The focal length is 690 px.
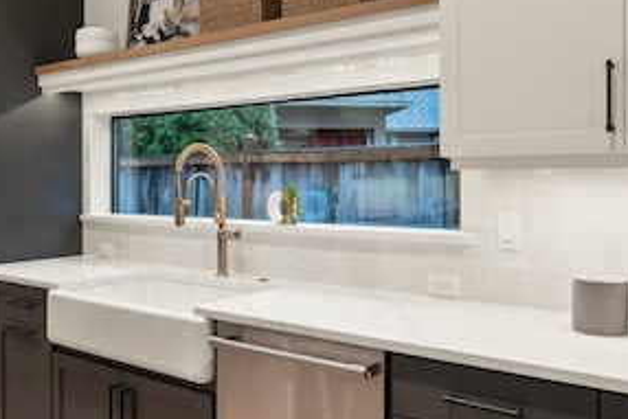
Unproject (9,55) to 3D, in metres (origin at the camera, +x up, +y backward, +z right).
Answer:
(0.73, -3.15, -1.44)

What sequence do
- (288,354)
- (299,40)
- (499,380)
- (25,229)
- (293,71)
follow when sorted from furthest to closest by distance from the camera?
(25,229), (293,71), (299,40), (288,354), (499,380)

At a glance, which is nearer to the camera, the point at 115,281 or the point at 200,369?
the point at 200,369

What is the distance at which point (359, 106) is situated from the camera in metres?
2.69

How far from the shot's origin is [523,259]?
7.08ft

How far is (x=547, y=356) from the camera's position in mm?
1593

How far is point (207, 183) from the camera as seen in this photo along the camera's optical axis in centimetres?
317

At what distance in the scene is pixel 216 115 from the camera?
313 cm

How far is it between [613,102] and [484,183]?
0.60 metres

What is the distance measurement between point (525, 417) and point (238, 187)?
70.1 inches

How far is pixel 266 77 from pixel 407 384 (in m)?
1.52

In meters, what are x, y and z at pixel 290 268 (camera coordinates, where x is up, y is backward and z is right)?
(-0.22, -2.71, -0.10)

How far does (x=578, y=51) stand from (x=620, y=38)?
0.10 meters

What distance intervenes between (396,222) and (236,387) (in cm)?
87

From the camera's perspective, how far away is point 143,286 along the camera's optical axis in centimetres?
297

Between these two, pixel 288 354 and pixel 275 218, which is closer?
pixel 288 354

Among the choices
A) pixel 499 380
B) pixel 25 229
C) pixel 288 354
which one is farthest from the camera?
pixel 25 229

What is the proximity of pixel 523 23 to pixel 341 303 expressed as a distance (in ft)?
3.26

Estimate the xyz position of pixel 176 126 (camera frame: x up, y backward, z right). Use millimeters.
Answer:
(407, -3293, -669)

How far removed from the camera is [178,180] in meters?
2.85

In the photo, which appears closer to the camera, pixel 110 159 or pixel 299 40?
pixel 299 40

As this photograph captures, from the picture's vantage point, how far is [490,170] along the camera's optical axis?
2.11 m

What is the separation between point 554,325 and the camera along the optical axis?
1.92m
